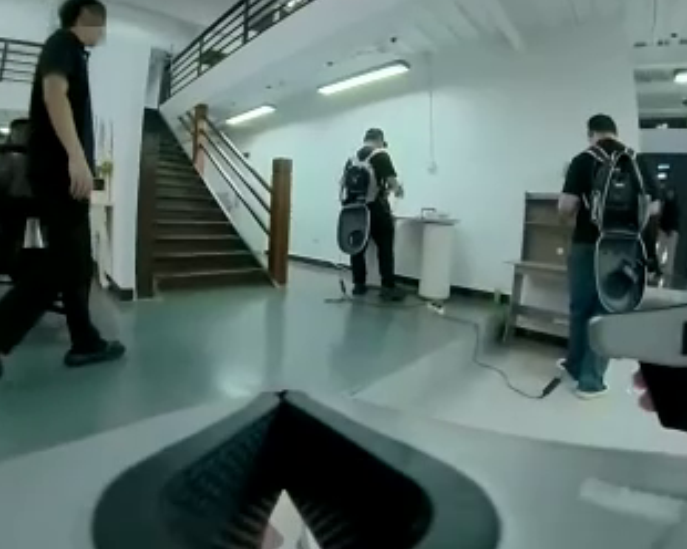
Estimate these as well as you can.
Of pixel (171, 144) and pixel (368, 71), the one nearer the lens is pixel (368, 71).
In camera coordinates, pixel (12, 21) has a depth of 9.4 feet.
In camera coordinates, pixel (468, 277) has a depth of 11.0 feet.
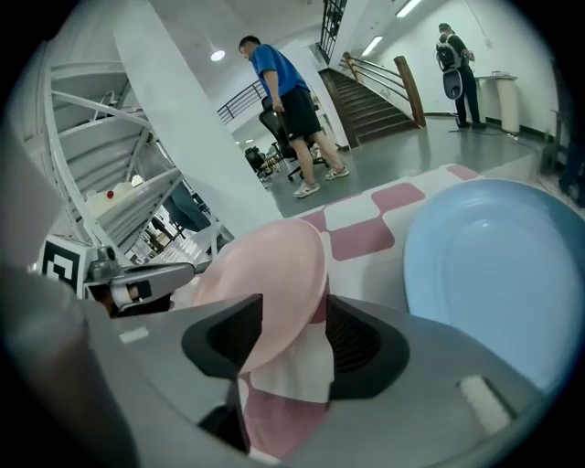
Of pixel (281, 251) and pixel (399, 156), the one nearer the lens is pixel (281, 251).
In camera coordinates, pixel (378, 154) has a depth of 4.5 feet.
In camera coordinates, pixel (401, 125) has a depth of 5.5 feet.
